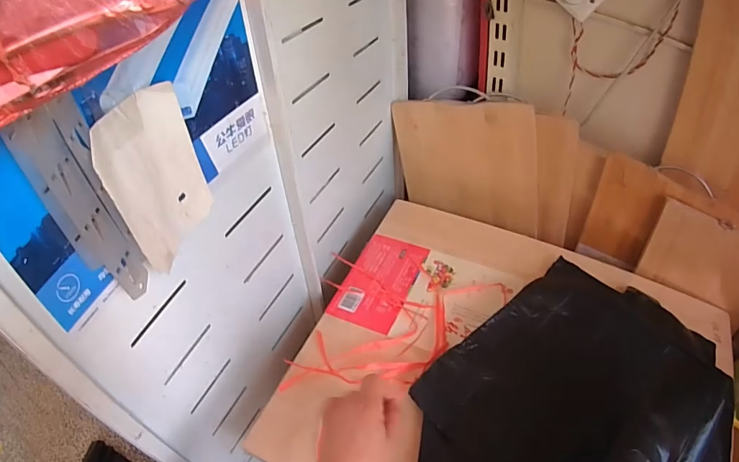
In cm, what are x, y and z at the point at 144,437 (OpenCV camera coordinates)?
(-23.1, 20.6, 37.5)

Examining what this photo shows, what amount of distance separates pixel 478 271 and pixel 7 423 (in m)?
1.325

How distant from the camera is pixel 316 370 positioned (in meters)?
0.554

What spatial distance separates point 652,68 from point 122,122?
0.743m

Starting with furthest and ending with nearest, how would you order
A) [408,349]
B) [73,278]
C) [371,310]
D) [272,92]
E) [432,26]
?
[432,26], [371,310], [408,349], [272,92], [73,278]

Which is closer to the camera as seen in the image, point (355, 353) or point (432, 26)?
point (355, 353)

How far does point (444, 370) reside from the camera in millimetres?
526

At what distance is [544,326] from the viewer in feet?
1.825

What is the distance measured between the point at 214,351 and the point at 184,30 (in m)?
0.367

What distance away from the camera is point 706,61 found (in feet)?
1.676

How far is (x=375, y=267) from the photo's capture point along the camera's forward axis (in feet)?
2.295

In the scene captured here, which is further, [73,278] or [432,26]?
[432,26]

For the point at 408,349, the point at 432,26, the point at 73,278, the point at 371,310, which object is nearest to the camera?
the point at 73,278

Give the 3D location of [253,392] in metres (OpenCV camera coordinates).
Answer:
(-0.173, 0.239, 0.614)

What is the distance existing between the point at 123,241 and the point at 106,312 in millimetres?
78

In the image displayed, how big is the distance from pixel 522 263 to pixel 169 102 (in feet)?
1.894

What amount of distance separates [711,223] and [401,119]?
58.3 cm

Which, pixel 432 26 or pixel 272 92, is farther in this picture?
pixel 432 26

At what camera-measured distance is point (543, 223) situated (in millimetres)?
787

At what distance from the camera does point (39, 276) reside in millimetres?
261

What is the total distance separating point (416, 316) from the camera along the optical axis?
626 mm

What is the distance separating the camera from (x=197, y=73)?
1.184ft

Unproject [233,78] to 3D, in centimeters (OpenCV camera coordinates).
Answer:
(-13.0, -15.5, 40.6)
